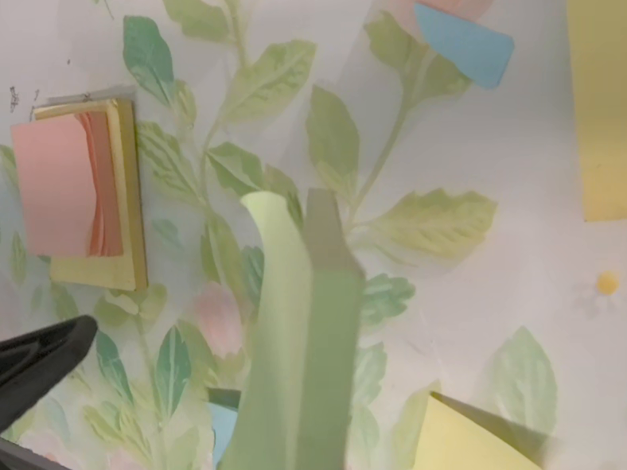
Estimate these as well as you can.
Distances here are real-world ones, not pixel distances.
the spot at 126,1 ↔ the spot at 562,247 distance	10.0 inches
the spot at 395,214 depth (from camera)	9.5 inches
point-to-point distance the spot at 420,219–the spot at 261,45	4.4 inches
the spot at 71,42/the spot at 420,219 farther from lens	the spot at 71,42
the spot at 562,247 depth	8.3 inches
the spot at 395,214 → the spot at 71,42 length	8.9 inches
